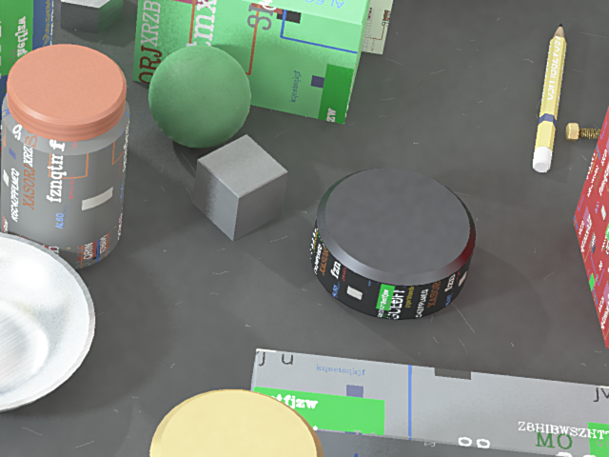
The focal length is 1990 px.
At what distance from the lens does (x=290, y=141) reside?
1125 millimetres

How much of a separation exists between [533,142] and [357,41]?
129mm

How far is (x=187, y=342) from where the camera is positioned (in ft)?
3.328

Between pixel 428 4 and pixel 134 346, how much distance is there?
0.334 m

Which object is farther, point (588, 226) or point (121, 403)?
point (588, 226)

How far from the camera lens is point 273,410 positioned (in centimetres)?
85.0

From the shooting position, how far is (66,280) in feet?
3.293

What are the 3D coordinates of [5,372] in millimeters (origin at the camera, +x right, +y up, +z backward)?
(-148, -71, -982)

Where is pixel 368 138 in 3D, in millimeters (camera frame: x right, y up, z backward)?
(37, 51, -1134)

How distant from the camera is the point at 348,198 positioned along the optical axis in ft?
3.443

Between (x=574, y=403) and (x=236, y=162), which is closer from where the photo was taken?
(x=574, y=403)

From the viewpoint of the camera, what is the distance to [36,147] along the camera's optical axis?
96.9 centimetres

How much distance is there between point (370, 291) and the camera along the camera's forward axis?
3.358ft

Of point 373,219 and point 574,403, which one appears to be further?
point 373,219

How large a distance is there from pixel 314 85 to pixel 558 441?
0.276 meters

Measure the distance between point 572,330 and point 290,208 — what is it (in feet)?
0.548

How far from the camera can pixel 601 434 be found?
0.956m
